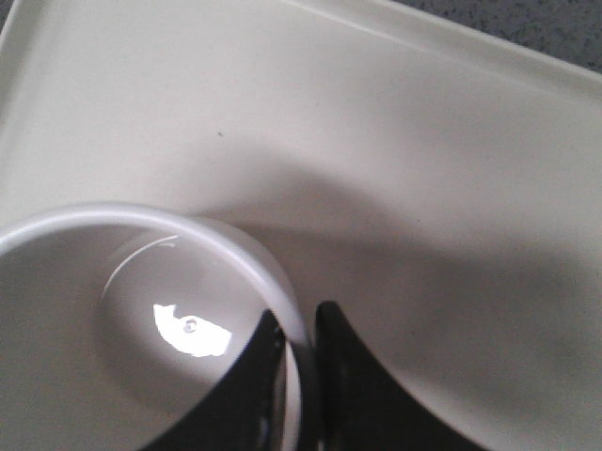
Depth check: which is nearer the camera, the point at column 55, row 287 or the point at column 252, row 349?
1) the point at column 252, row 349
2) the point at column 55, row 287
1) the point at column 252, row 349

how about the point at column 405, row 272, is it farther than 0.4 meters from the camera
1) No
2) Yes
1) No

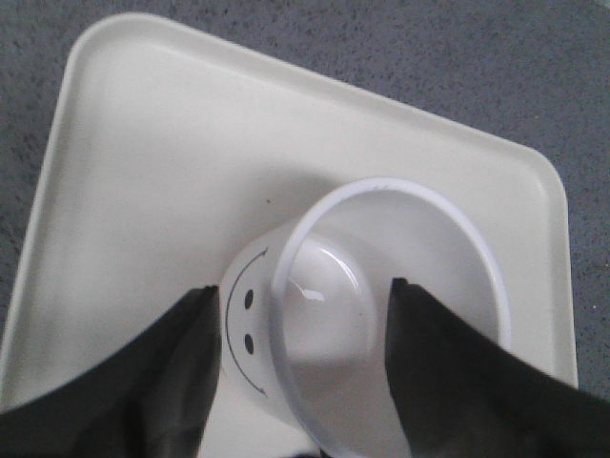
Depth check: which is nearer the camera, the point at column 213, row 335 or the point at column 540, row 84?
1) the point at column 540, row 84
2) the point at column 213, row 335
2) the point at column 213, row 335

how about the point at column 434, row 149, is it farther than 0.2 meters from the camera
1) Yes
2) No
1) Yes

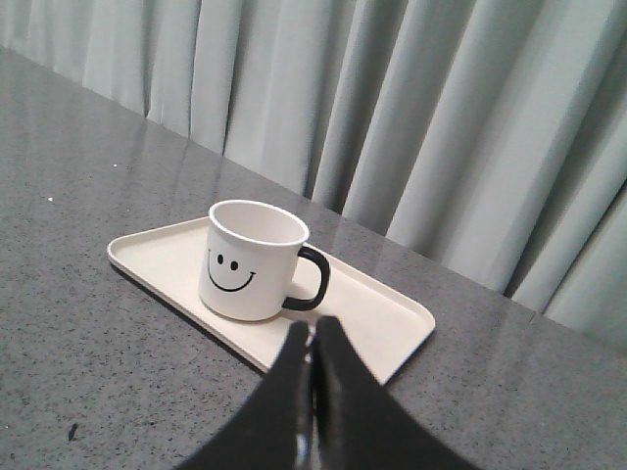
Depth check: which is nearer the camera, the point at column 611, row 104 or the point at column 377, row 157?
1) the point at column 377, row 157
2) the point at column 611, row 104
2) the point at column 611, row 104

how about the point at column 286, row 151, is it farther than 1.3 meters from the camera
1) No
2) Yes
1) No

